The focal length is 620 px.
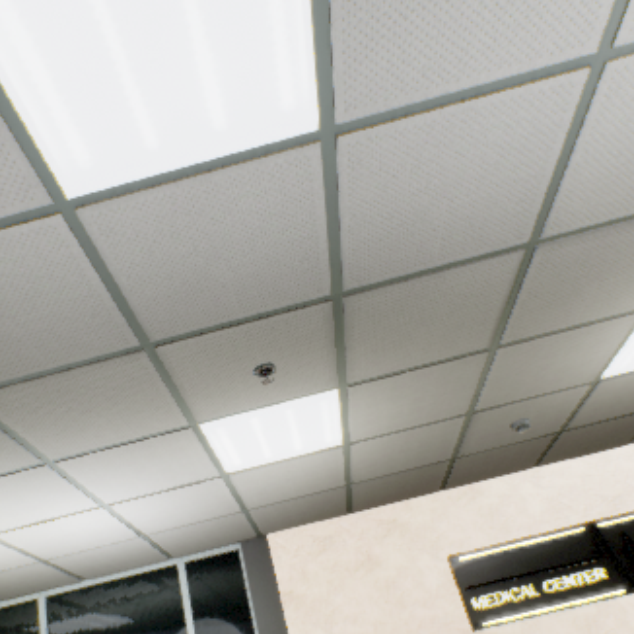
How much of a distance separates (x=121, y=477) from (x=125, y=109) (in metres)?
3.02

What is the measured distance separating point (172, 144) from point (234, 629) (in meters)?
5.36

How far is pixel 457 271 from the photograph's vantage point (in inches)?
131

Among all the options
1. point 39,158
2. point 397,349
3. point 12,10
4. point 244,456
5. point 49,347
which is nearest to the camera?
point 12,10

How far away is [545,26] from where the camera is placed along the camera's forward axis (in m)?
2.32

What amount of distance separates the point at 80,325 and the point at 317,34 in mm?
1624

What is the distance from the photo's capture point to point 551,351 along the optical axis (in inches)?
173

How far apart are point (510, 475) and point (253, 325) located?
451cm

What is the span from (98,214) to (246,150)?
61 cm

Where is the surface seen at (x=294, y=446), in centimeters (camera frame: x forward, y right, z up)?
(466, -18, -101)

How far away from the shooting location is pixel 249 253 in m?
2.80

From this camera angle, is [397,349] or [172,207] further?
[397,349]

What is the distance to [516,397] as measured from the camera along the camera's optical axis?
4.94 meters

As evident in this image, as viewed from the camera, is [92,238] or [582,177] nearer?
[92,238]

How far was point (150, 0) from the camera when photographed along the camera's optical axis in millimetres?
1863

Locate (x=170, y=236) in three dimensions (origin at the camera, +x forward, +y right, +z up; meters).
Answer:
(2.58, -0.61, 0.31)

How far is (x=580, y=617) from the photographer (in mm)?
5865

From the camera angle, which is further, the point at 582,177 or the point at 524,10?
the point at 582,177

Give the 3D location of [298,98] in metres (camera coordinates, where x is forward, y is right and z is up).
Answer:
(2.25, -0.08, 0.72)

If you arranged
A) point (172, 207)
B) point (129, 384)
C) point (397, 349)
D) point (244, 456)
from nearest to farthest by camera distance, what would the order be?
point (172, 207)
point (129, 384)
point (397, 349)
point (244, 456)

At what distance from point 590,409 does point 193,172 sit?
4.46 metres

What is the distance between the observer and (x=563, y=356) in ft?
14.9

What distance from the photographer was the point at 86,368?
10.3ft
